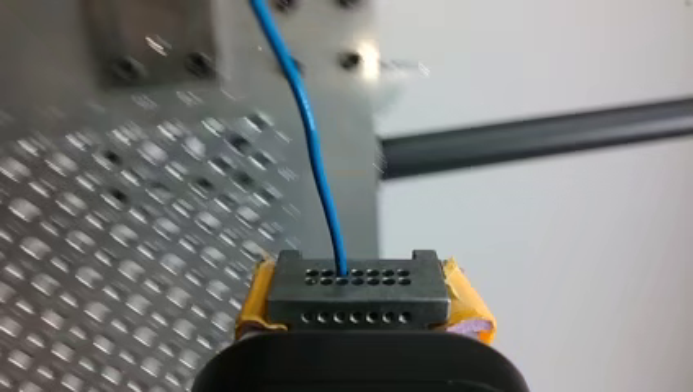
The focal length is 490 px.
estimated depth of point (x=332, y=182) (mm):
264
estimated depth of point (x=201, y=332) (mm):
272
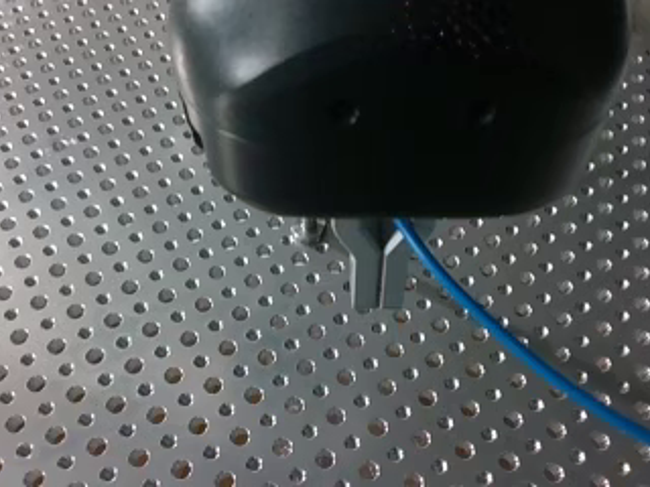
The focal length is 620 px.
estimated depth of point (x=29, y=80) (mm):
405
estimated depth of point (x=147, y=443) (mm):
277
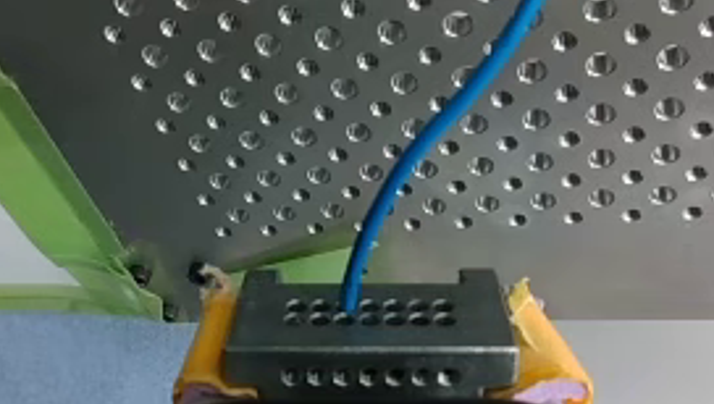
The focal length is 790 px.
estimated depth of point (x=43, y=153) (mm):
307
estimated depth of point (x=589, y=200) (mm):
285
